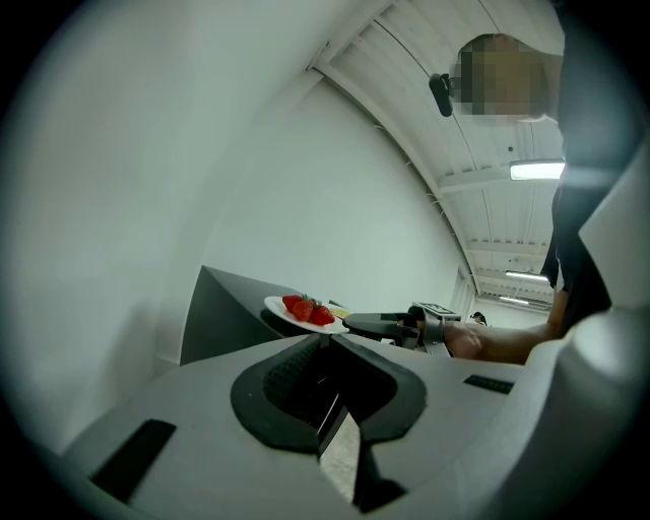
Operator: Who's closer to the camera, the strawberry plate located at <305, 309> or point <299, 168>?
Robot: the strawberry plate located at <305, 309>
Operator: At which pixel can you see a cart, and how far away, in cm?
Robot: not in frame
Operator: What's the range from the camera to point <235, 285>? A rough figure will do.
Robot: 32cm
